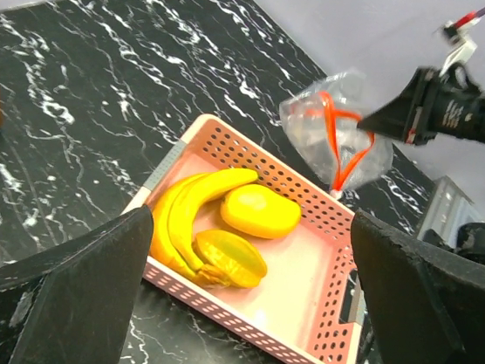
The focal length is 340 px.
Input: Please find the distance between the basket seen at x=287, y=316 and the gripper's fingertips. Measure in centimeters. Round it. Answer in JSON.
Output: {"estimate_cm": 35}
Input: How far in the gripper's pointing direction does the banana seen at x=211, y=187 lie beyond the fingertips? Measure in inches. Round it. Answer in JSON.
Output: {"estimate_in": 7}
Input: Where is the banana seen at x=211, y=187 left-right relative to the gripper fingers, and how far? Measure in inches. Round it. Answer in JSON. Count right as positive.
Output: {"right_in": -2}
